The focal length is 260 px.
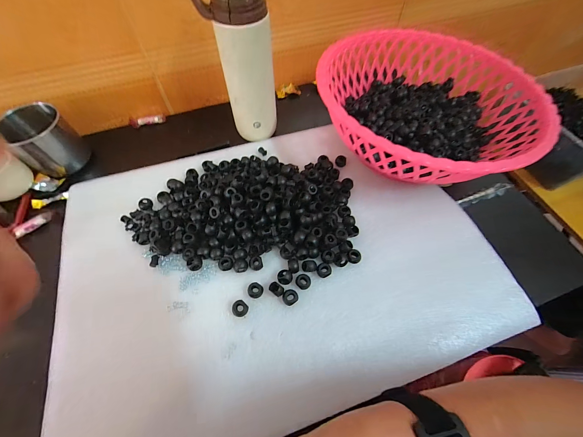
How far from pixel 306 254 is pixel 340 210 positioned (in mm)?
81

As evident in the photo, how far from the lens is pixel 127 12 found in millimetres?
347

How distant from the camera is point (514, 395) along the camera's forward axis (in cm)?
19.1

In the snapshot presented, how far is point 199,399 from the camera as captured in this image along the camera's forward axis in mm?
251

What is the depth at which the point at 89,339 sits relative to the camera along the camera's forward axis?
26.9cm

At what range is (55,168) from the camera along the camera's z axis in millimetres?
387

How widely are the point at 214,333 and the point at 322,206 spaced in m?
0.202

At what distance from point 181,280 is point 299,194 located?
0.179 meters

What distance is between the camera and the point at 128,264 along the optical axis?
0.315 m

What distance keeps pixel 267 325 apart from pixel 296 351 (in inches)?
1.64

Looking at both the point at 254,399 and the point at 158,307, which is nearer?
the point at 254,399

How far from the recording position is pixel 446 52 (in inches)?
17.20

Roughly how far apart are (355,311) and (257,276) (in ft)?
0.400

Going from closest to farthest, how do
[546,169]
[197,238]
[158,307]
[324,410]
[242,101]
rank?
[324,410] < [158,307] < [197,238] < [242,101] < [546,169]

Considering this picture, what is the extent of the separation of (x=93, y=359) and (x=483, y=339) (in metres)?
0.413

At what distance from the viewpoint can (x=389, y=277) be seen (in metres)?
0.319

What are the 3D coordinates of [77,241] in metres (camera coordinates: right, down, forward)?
(-0.272, 0.029, 0.331)

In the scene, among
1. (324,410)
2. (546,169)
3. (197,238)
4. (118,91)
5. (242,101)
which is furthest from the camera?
(546,169)

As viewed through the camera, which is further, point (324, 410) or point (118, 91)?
point (118, 91)

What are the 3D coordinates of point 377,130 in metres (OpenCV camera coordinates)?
(0.121, -0.124, 0.366)

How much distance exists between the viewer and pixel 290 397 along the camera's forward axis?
25.4cm

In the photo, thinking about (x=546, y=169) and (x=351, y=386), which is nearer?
(x=351, y=386)

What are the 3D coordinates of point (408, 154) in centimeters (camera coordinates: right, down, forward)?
(12.6, -7.0, 28.1)
